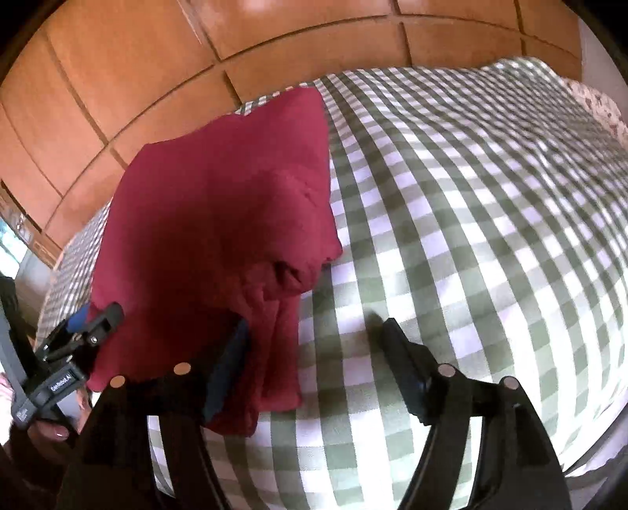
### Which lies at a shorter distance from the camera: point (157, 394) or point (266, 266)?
Point (157, 394).

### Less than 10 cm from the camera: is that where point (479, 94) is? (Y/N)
N.

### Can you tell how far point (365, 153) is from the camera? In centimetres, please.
19.2 cm.

